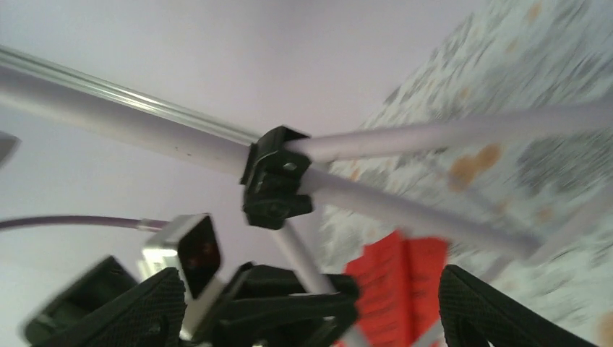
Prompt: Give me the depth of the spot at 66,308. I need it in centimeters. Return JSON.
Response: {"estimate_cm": 20.3}

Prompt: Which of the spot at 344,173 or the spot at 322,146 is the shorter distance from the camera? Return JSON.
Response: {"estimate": "spot at 322,146"}

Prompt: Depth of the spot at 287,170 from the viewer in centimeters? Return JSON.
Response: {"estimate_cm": 16.4}

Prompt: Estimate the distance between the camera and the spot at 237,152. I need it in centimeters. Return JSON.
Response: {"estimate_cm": 17.3}

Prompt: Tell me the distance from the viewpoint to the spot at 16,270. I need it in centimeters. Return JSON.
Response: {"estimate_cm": 60.9}

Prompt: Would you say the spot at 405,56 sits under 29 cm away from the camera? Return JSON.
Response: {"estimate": false}

